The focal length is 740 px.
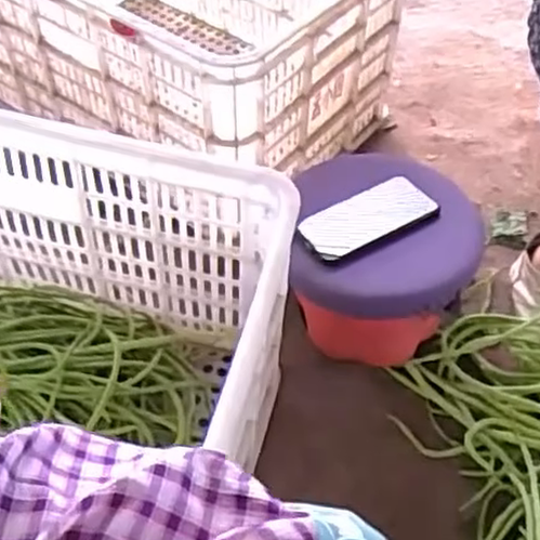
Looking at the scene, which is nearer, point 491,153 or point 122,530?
point 122,530

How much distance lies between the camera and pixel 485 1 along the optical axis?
1392 millimetres

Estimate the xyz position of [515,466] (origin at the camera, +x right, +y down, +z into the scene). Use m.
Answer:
(0.266, 0.212, 0.814)

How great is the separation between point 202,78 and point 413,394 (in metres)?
0.442

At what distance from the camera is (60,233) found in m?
0.820

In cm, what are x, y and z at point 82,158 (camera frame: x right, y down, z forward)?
(-18.4, -11.0, 72.3)

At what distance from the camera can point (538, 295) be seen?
0.906m

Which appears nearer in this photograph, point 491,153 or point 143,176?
point 143,176

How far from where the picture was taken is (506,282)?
0.970 meters

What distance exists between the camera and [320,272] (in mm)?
787

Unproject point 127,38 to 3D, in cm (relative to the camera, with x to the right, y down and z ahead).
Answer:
(-16.5, -26.7, 83.4)

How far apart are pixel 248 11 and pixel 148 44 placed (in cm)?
44.0

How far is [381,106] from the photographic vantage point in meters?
1.143

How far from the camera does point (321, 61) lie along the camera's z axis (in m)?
0.912

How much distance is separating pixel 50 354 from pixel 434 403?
0.441 m

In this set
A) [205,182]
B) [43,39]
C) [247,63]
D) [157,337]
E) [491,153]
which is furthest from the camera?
[491,153]

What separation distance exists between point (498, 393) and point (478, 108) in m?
0.540

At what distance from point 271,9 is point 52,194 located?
582mm

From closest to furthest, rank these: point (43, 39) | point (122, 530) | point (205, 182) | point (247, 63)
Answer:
point (122, 530) < point (205, 182) < point (247, 63) < point (43, 39)

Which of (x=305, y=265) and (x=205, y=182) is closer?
(x=205, y=182)

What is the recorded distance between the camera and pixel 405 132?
1186mm

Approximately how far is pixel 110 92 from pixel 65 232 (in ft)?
0.774

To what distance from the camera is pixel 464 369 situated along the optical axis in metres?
0.901
